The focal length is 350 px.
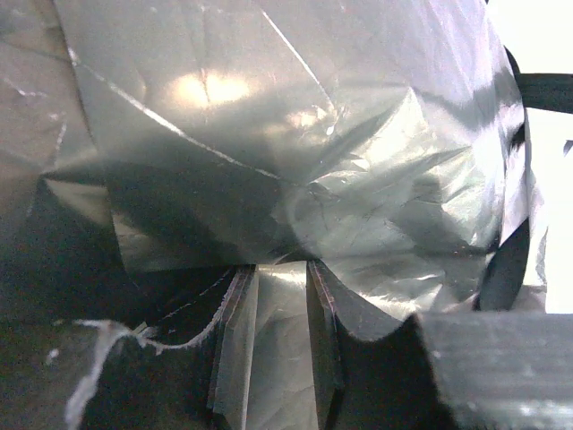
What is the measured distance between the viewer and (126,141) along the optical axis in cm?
9.2

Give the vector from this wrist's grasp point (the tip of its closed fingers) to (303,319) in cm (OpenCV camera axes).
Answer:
(1.1, 2.7, 0.7)

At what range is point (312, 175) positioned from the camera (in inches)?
4.66

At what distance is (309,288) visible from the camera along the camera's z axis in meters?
0.119

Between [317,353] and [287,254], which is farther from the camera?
[287,254]

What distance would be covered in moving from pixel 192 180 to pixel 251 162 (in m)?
0.018

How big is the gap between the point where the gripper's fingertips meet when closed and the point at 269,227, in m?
0.031

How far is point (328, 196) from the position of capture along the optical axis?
126 millimetres

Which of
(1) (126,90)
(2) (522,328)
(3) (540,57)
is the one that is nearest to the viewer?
(2) (522,328)

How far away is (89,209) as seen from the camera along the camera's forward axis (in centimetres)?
9.7

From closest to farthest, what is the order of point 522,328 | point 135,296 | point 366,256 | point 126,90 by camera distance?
point 522,328 → point 126,90 → point 135,296 → point 366,256

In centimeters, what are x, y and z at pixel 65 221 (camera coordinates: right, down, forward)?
(-6.1, 0.1, 9.6)

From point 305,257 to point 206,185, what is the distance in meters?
0.052

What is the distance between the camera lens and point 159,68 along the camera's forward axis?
9.2 cm

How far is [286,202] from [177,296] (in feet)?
0.173

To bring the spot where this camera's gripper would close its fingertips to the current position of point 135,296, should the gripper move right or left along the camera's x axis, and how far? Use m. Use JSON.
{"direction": "left", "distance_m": 0.047}

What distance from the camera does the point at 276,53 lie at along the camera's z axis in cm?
10.4

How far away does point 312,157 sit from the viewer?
115 millimetres

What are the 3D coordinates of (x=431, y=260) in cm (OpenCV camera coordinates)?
(6.8, 2.0, 16.5)

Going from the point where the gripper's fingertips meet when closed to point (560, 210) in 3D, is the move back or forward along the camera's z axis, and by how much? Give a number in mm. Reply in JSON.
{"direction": "forward", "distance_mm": 283}

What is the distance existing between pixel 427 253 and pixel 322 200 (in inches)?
2.71

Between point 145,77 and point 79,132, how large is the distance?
22mm

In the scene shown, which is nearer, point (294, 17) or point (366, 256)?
point (294, 17)

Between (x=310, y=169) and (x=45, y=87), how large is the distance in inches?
2.99

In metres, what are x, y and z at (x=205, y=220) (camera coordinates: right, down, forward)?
(-0.026, 0.001, 0.110)

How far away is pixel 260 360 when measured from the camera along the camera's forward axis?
15.1 cm

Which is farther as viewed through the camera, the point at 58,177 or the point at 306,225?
the point at 306,225
